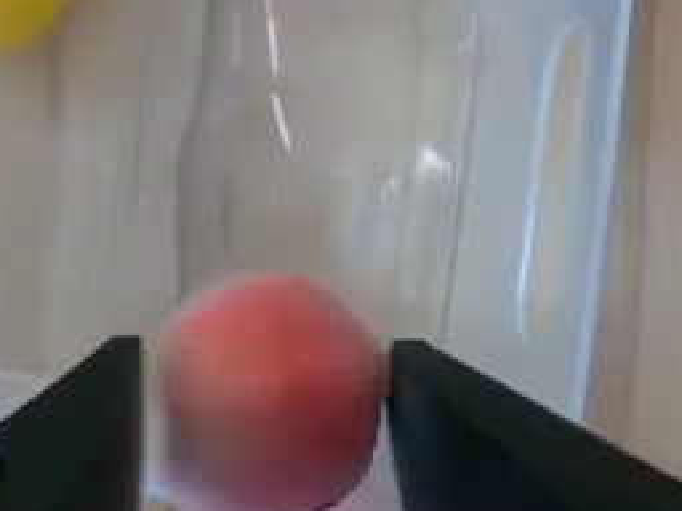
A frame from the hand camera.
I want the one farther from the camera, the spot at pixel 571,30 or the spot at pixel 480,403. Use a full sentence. From the camera's viewpoint, the farther of the spot at pixel 571,30 and the spot at pixel 480,403 is the spot at pixel 571,30.
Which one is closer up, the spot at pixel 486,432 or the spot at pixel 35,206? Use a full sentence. Of the spot at pixel 35,206 and the spot at pixel 486,432, the one nearer the lens is the spot at pixel 486,432.
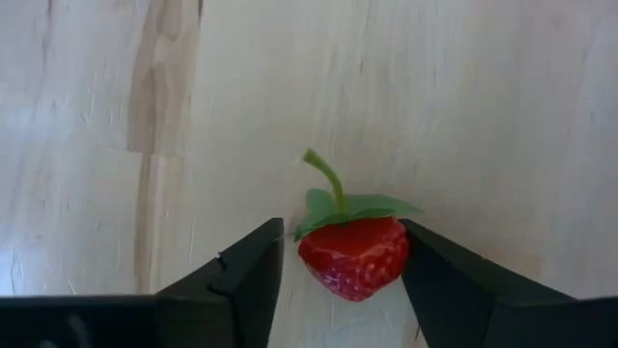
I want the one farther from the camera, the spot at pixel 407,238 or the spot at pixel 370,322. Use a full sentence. From the camera's viewpoint, the farther of the spot at pixel 407,238 and the spot at pixel 370,322 is the spot at pixel 370,322.
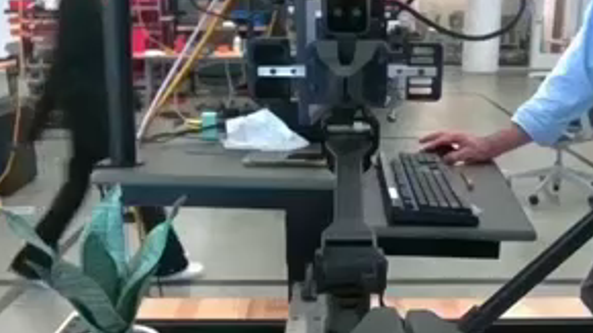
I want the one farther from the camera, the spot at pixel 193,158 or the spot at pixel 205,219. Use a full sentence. From the camera's viewpoint, the farther of the spot at pixel 193,158 and the spot at pixel 205,219 is the spot at pixel 205,219.
